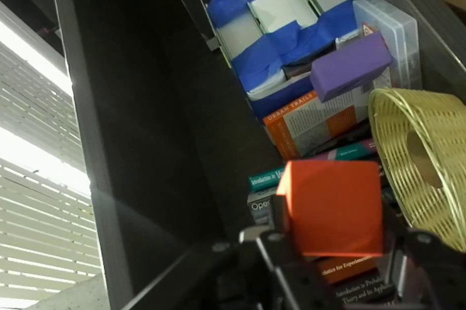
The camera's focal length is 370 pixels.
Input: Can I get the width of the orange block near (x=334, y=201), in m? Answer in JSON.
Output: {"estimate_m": 0.040}
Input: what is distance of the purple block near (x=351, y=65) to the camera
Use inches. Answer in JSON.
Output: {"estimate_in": 15.1}
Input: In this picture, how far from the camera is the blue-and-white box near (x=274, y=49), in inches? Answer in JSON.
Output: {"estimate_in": 18.6}
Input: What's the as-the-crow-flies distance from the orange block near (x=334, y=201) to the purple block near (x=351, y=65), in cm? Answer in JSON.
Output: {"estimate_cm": 27.7}
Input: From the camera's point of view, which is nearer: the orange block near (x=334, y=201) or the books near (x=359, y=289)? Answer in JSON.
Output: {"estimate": "orange block"}
